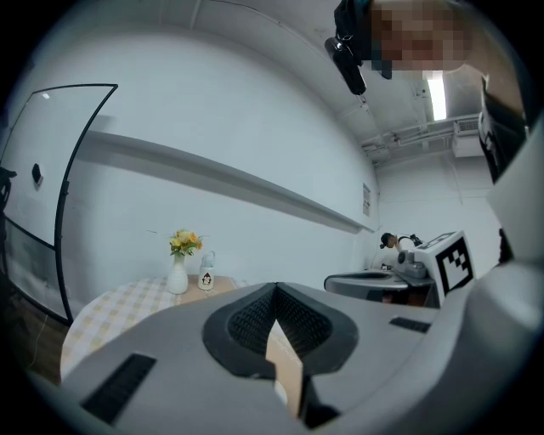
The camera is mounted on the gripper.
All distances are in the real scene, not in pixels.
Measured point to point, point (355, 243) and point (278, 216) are 1484 millimeters apart.
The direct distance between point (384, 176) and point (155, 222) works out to 3221 millimeters.
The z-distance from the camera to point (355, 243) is 1738 millimeters.
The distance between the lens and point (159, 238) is 597 millimeters.
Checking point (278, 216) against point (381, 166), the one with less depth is point (278, 216).
